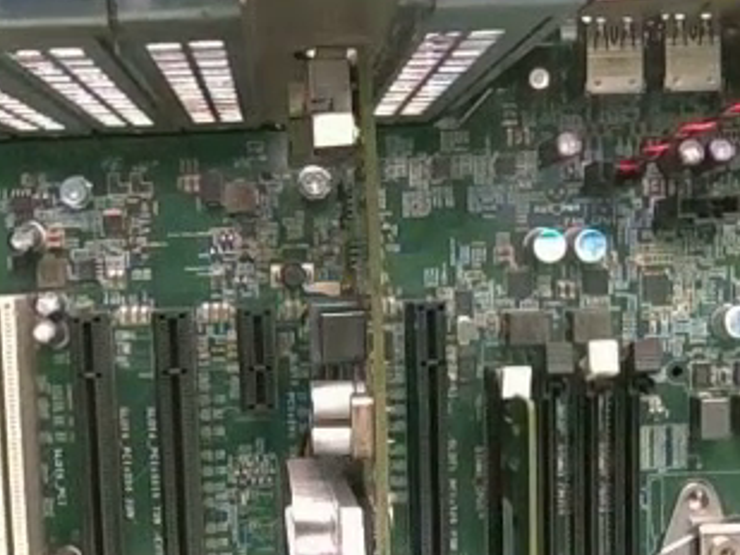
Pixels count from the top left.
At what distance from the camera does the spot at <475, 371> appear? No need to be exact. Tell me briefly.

236 millimeters, roughly.

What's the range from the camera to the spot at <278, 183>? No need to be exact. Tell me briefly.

Maybe 231 millimeters.

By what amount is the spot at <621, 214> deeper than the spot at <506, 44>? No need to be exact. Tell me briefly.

About 87 millimeters further away.

